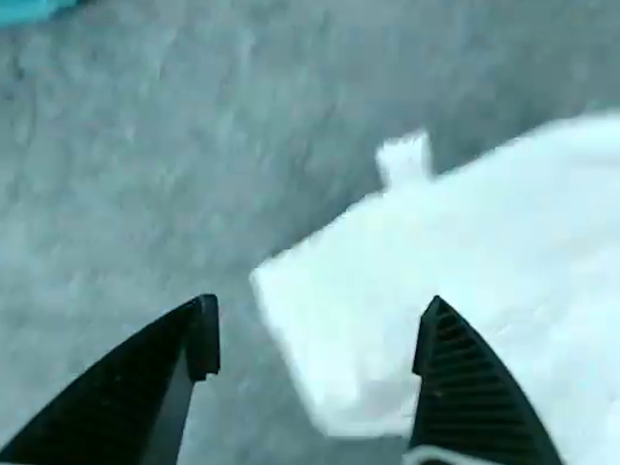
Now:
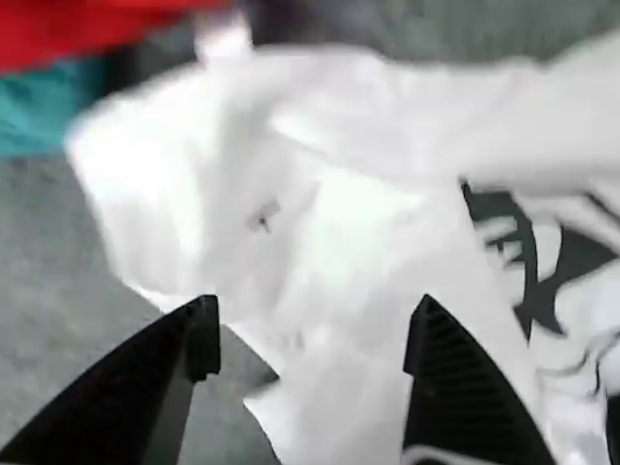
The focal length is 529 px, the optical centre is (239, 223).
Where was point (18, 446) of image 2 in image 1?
on the gripper
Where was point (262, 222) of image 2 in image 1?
moved
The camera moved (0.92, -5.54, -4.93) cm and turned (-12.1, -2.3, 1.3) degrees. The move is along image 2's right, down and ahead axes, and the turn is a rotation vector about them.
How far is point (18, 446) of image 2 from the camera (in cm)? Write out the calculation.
In image 1: it moves with the camera, so can't triangulate
Estimated depth ~ 8.1 cm
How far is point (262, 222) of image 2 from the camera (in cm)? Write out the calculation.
In image 1: it moved, so can't triangulate
Estimated depth ~ 20.5 cm
